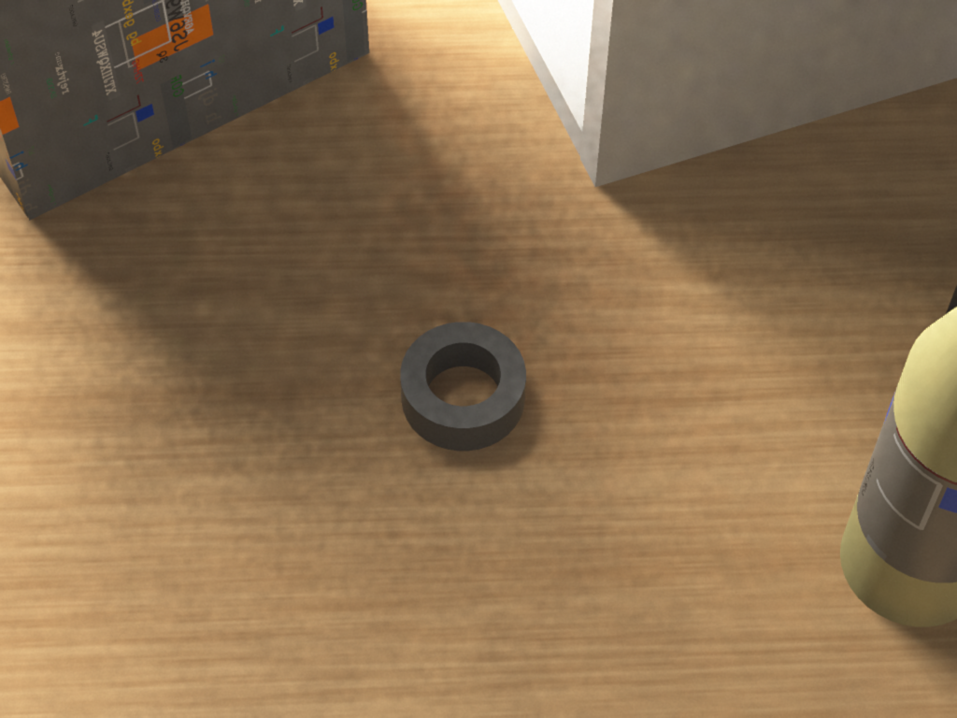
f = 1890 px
The z-distance from the camera to the spot at pixel [455, 362] is 82.2 centimeters.
Of the pair the spot at pixel [640, 702] and the spot at pixel [938, 46], the one farther out is the spot at pixel [938, 46].
From where the picture was taken, the spot at pixel [715, 148] is about 89.1 centimeters away.
From where the picture was taken, the spot at pixel [336, 656] is about 75.1 centimeters away.
